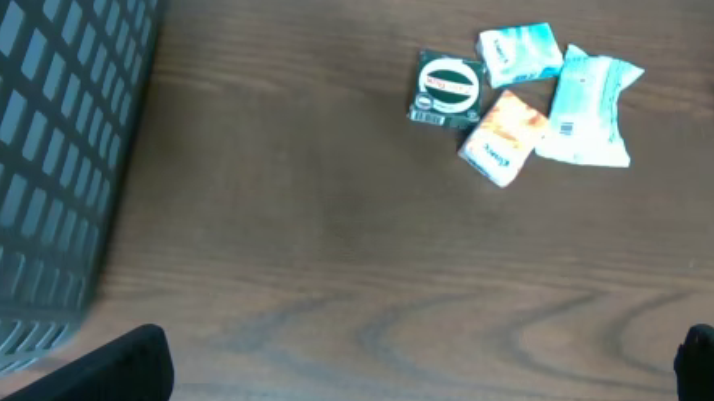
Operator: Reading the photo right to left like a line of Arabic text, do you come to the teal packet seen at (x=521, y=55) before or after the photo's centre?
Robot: Before.
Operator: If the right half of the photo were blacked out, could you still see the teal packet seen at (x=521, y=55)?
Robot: No.
